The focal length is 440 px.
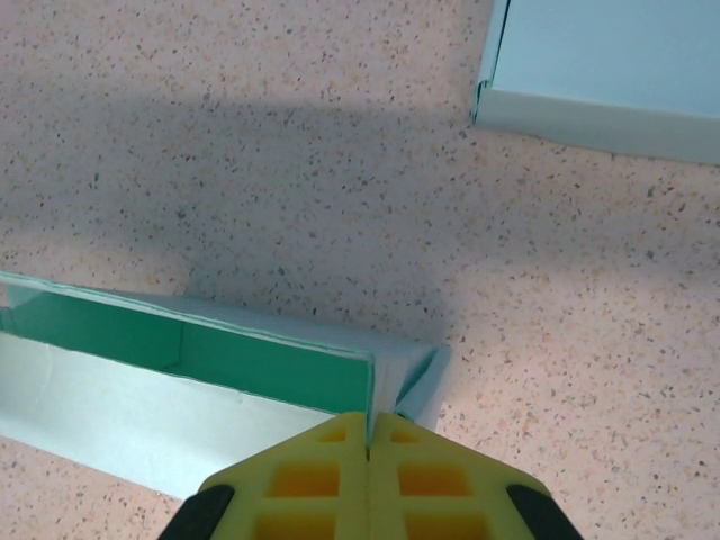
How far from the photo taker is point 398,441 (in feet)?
0.260

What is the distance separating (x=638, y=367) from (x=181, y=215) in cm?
25.8

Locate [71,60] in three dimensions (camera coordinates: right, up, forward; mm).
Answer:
(-189, 140, 284)

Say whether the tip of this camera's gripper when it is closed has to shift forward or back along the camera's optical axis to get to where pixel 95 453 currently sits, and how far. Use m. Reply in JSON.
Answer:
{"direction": "forward", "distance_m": 0.044}

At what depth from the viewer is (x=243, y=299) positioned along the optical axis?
0.248 meters

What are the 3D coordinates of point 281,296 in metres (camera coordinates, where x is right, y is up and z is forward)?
(-0.044, -0.012, 0.244)

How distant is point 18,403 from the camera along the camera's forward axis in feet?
0.475

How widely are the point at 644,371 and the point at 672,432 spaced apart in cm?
3.0

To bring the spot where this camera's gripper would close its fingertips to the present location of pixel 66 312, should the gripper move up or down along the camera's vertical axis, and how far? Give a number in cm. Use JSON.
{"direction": "up", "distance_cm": 2.1}

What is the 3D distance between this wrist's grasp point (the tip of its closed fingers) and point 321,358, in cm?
13.2

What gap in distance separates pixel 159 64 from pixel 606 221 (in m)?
0.276

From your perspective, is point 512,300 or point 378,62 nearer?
point 512,300

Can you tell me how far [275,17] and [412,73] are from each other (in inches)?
3.64

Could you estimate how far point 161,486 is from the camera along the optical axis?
13.0cm

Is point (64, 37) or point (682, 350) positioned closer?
point (682, 350)

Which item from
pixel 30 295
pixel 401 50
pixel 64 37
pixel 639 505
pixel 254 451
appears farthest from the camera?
pixel 64 37

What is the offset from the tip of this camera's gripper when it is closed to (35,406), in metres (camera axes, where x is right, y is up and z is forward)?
(-0.108, -0.009, 0.050)

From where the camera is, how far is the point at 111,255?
0.867 feet

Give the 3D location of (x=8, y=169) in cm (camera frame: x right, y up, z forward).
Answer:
(-22.9, 6.8, 28.3)

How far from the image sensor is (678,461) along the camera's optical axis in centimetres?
20.5

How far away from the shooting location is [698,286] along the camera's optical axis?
21.1 centimetres

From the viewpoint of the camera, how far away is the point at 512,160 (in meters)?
0.232

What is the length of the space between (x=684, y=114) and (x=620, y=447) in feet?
0.501

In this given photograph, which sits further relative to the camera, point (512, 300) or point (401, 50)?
point (401, 50)

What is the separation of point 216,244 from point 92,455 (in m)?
0.138

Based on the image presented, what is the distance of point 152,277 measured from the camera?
0.258 metres

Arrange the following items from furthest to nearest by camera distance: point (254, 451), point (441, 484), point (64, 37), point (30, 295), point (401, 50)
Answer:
point (64, 37) > point (401, 50) > point (30, 295) > point (254, 451) > point (441, 484)
